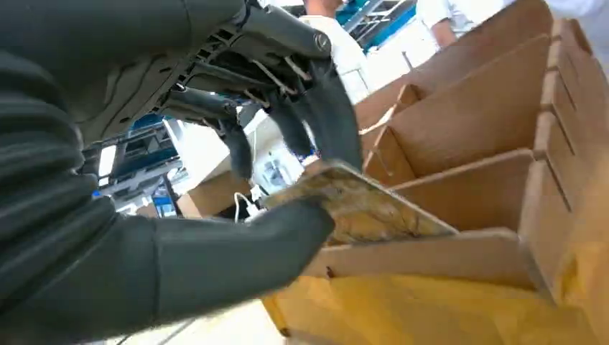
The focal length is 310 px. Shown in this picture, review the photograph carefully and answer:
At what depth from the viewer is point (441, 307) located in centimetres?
11.7

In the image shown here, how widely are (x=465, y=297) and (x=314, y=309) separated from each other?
0.109 meters

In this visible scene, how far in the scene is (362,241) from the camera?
0.456 feet

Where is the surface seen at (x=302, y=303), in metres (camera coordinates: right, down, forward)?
(-0.005, 0.085, 0.202)

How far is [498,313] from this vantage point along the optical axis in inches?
3.91

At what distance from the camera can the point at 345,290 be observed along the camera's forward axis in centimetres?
15.9

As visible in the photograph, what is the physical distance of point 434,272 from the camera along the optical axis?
11.3cm

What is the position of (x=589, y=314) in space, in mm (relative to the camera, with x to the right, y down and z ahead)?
(78, 39, 84)

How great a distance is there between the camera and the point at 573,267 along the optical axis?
0.091 m

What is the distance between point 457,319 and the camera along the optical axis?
4.46 inches

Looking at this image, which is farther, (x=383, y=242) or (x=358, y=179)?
(x=383, y=242)

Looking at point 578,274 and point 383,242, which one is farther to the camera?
point 383,242

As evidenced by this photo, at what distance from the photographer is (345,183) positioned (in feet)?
0.307

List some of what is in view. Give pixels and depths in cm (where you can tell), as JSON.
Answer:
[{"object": "brown cardboard organizer box", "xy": [467, 136]}, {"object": "yellowish patterned card", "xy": [363, 208], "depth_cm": 10.6}]

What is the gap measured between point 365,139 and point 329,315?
127 millimetres

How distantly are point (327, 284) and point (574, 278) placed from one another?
0.360 feet
